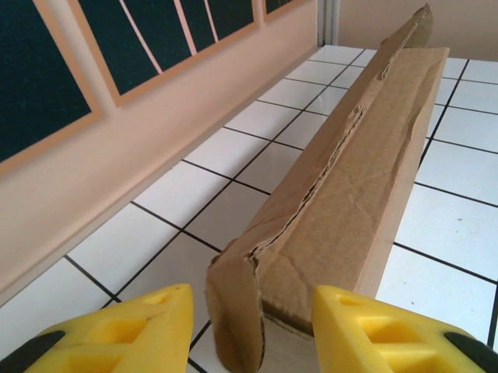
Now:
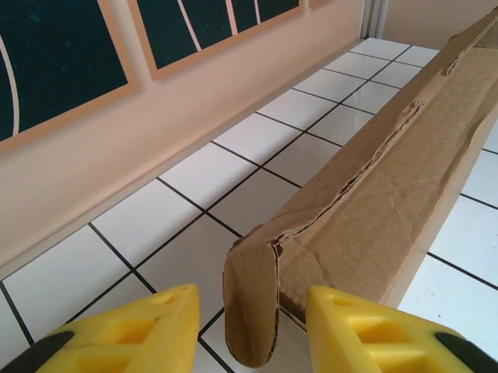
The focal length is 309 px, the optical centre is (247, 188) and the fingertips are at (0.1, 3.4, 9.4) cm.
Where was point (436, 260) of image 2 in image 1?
[402, 249]
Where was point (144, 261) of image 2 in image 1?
[124, 287]
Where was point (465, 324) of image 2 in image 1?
[438, 309]
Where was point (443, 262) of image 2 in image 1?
[410, 250]
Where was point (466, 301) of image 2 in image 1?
[436, 286]
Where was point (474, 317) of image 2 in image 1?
[444, 300]
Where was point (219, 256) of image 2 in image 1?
[200, 273]
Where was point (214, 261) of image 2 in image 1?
[196, 279]
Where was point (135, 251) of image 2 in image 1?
[115, 278]
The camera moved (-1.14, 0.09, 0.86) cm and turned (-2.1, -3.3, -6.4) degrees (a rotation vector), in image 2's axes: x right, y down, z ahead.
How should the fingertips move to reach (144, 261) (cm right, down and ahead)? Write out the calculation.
In image 1: (124, 287)
Lens distortion: small
Corrected for the turn = (124, 287) rotated by (2.1, 3.3, 6.4) degrees = (136, 260)
Disparity in x = 136 − 144 = -8 px, too small to triangulate
Depth ≈ 31.9 cm
Right of the camera = (x − centre x) × depth ÷ focal length = (144 − 247) × 31.9 ÷ 309 = -10.6 cm
Down from the camera = (y − centre y) × depth ÷ focal length = (261 − 188) × 31.9 ÷ 309 = 7.5 cm
Offset = (right, down, depth) − fingertips = (-10.6, 7.5, 31.9) − (0.1, 3.4, 9.4) = (-10.7, 4.1, 22.5) cm
Would closing now pinch that exact spot? no
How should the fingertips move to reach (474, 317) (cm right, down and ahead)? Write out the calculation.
In image 1: (444, 300)
Lens distortion: small
Corrected for the turn = (444, 300) rotated by (2.1, 3.3, 6.4) degrees = (453, 314)
Disparity in x = 453 − 474 = -21 px
Pixels from centre = 453 − 247 = 206 px
Depth = (focal length × move right − pixels from centre × move ahead) ÷ disparity = (309 × (-1.14) − 206 × 0.86) ÷ (-21) = (-352.26 − 177.16) ÷ (-21) = -529.42 ÷ (-21) = 25.2 cm
Right of the camera ≈ 18.7 cm
Down from the camera ≈ 10.7 cm
Offset = (right, down, depth) − fingertips = (18.7, 10.7, 25.2) − (0.1, 3.4, 9.4) = (18.6, 7.3, 15.8) cm
Would closing now pinch that exact spot? no
